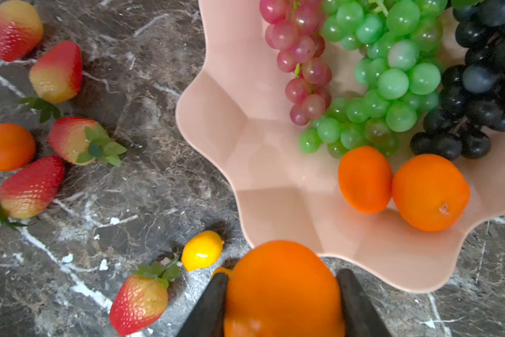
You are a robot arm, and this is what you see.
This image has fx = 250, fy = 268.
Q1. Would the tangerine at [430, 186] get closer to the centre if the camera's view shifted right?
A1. yes

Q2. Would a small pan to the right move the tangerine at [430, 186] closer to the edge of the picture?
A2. no

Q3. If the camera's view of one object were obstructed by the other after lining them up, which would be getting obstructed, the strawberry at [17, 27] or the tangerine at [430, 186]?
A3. the strawberry

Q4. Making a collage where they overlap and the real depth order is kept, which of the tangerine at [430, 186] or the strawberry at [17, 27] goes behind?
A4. the strawberry

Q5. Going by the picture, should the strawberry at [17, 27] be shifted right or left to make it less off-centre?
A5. right

